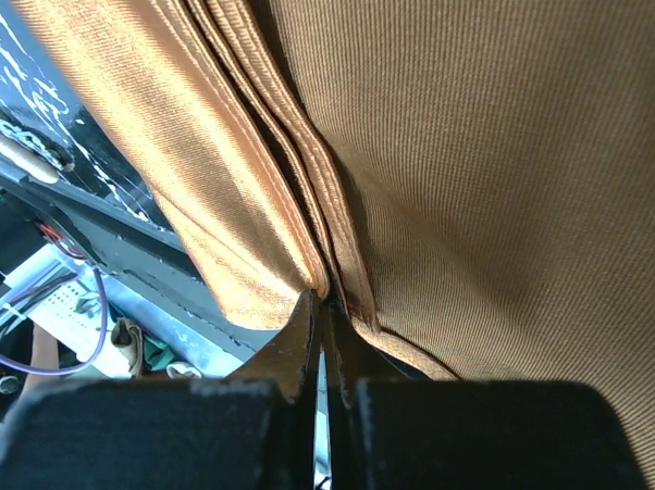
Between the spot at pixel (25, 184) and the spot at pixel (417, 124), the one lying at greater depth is the spot at pixel (25, 184).
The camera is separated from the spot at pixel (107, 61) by 4.0 inches.
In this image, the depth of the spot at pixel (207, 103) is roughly 3.9 inches.
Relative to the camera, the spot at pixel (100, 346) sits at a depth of 19.8 inches.
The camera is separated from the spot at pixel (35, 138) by 9.3 inches.
